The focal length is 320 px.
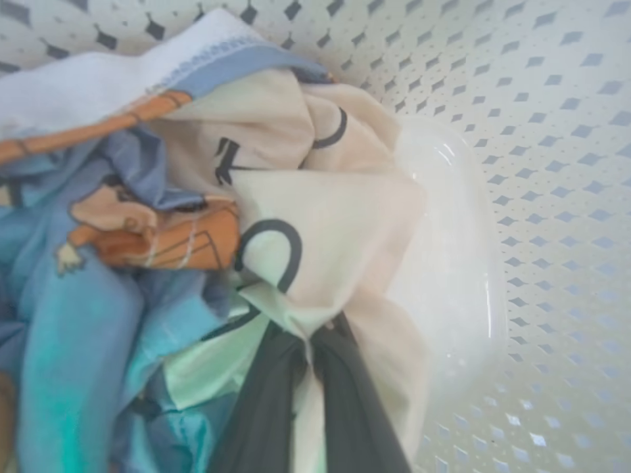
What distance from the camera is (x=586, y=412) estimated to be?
0.14 metres

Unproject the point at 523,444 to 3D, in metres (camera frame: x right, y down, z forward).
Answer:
(0.102, 0.102, 0.154)

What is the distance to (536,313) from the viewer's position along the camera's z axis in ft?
0.54

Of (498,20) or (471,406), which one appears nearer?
(498,20)

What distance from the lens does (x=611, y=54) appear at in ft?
0.30

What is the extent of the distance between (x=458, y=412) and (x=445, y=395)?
11 mm

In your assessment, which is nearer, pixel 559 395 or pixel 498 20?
pixel 498 20

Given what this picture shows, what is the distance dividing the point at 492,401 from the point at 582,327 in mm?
63

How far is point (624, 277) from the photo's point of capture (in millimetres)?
123

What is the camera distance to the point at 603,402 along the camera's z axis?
5.43 inches

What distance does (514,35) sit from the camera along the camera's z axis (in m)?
0.10

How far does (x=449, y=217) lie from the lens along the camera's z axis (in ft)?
0.61

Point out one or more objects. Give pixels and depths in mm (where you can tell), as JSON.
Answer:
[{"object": "clothes", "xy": [94, 275]}, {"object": "basket", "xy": [555, 196], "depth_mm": 136}]

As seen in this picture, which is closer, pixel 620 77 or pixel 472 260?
pixel 620 77

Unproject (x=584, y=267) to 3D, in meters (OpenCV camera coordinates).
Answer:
(0.117, 0.013, 0.136)

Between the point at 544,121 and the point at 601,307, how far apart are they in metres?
0.08

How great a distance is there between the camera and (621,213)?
0.379 feet

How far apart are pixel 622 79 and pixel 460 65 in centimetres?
5.1
